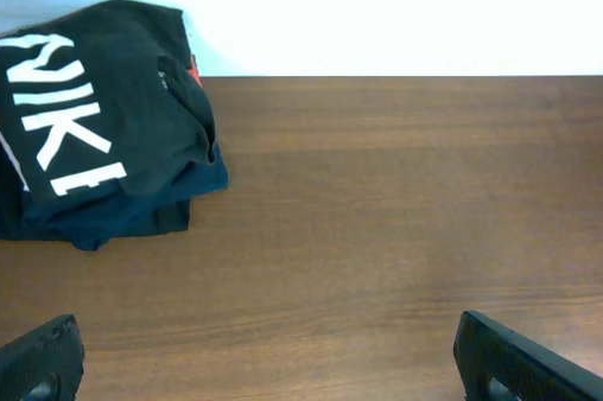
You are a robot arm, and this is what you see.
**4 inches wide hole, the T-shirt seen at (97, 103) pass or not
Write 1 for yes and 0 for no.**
0

